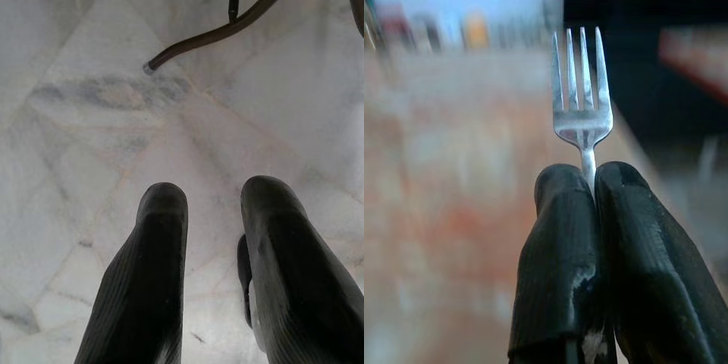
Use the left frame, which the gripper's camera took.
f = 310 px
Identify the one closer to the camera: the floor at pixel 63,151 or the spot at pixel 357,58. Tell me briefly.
Going with the spot at pixel 357,58.

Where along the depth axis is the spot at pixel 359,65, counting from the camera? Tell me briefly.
Roughly 0.632 meters.

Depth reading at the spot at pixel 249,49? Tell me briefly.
Approximately 0.671 meters.

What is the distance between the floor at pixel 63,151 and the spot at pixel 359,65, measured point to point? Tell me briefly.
Somewhere around 0.667 meters.

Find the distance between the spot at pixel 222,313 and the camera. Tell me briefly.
0.651 meters.

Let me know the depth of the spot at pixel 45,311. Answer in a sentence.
It's 0.728 meters away.

